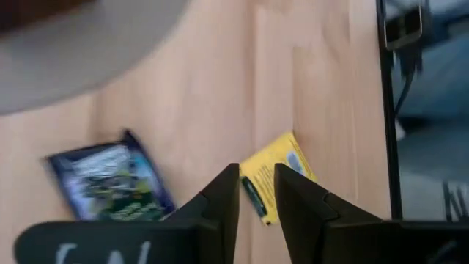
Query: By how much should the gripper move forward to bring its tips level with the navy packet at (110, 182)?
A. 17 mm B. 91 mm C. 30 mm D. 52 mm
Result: D
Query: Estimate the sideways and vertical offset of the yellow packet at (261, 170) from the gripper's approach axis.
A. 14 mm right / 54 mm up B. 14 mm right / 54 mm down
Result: B
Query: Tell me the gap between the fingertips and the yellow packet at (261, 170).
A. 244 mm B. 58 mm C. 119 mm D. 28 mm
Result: C
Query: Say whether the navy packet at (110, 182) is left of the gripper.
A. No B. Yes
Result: B
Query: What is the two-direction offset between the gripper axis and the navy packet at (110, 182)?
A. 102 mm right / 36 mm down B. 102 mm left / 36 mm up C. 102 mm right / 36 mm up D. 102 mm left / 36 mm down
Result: D
